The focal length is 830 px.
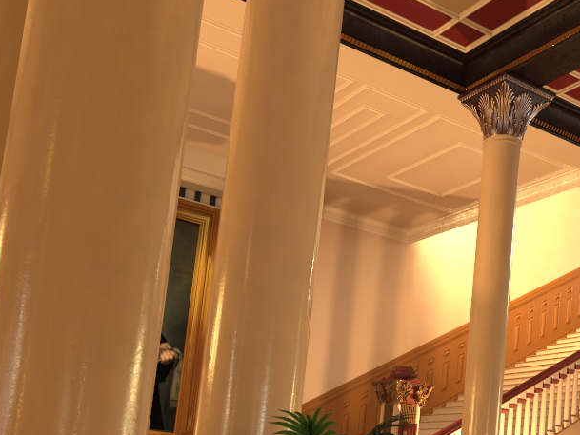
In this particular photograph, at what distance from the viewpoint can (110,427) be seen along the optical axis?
1.51 metres

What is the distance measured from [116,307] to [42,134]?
0.36 meters

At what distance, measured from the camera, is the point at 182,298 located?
37.1 ft

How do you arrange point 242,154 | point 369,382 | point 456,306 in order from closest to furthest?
point 242,154
point 369,382
point 456,306

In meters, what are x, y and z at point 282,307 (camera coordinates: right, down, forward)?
(-0.02, 0.29, 2.69)

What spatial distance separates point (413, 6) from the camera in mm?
7742

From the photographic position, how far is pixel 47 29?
1721mm

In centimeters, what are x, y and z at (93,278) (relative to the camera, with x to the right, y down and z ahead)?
(-36, 11, 156)

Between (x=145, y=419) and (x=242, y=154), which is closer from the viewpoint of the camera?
(x=145, y=419)

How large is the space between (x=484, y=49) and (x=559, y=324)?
27.8ft

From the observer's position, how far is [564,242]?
15.7 meters

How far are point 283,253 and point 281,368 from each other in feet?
1.24

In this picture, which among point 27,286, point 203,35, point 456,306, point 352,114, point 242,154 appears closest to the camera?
point 27,286

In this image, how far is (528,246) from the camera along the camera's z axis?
598 inches

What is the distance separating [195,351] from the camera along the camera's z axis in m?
11.2

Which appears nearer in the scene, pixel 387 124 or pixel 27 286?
pixel 27 286

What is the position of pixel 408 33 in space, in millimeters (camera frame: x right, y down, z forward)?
(1068, -1652, 8061)

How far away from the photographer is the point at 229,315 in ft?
8.84

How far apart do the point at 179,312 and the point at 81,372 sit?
9.83 meters

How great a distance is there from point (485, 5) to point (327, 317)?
6160 millimetres

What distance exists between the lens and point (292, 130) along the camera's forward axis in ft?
9.44

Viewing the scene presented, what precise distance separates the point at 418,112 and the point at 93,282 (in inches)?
338

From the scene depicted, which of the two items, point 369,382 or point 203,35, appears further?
point 369,382
